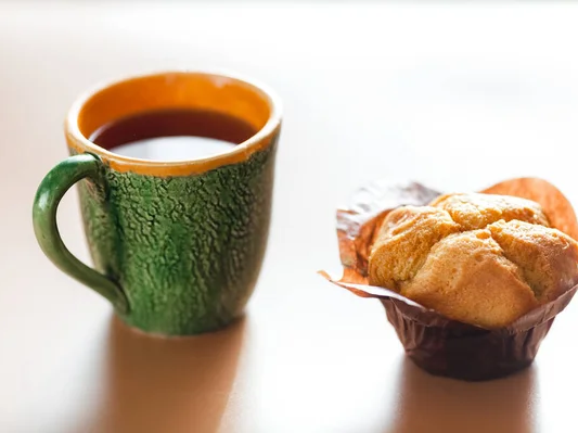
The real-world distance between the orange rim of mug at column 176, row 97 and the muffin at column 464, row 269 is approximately 0.15 metres.
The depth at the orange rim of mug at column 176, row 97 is 0.57 metres.
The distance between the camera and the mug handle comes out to 0.51 metres.
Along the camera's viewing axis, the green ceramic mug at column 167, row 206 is 0.51 metres out.
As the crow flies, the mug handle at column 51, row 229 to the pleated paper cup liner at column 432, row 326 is 0.15 metres.
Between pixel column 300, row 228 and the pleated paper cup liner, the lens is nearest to the pleated paper cup liner.
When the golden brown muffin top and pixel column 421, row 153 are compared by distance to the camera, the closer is the golden brown muffin top.
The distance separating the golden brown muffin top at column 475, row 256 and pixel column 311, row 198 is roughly 0.15 metres.
